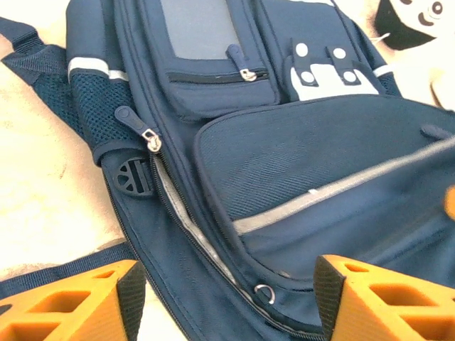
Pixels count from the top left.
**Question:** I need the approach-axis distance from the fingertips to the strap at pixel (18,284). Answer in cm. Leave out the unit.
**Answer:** 7.1

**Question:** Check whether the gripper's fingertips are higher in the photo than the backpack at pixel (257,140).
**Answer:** no

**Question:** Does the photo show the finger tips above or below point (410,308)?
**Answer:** above

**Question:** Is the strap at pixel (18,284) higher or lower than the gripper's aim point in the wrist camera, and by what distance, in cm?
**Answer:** down by 8.9

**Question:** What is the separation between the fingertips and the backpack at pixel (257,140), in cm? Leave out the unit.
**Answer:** 14.0

